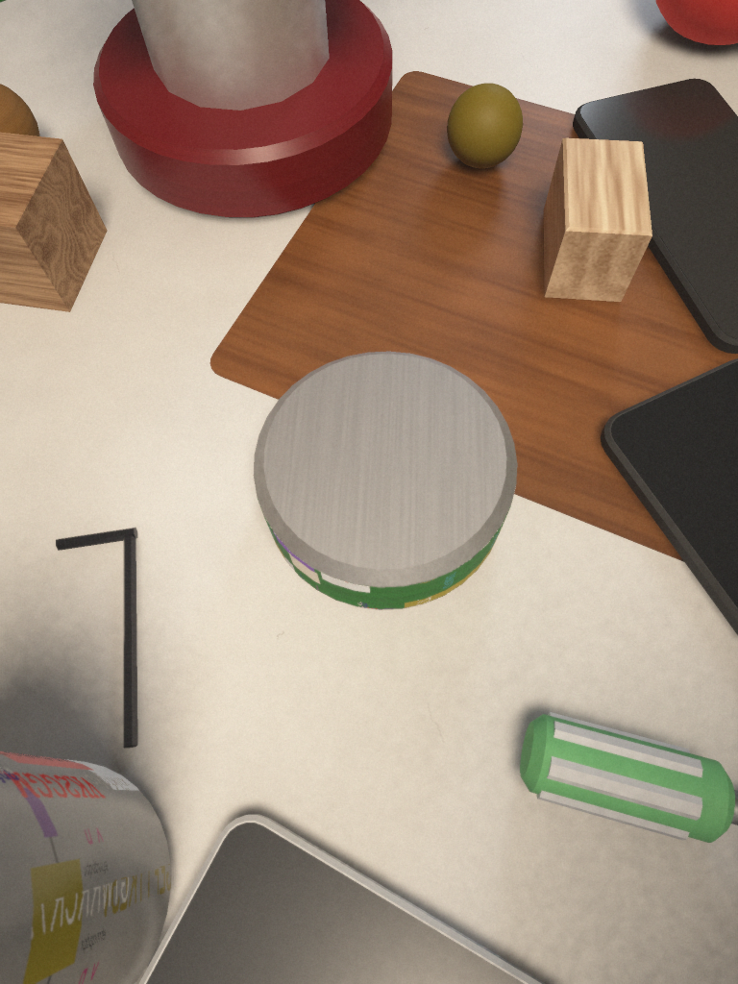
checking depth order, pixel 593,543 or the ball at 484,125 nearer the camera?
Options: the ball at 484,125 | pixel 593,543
pixel 593,543
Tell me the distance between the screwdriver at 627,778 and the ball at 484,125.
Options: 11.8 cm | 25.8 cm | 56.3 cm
25.8 cm
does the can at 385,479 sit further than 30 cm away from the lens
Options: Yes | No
No
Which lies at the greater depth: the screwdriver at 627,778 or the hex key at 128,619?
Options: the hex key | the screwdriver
the hex key
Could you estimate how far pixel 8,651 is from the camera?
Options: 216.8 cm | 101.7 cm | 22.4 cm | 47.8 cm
22.4 cm
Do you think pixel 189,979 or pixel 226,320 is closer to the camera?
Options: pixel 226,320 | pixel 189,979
pixel 189,979
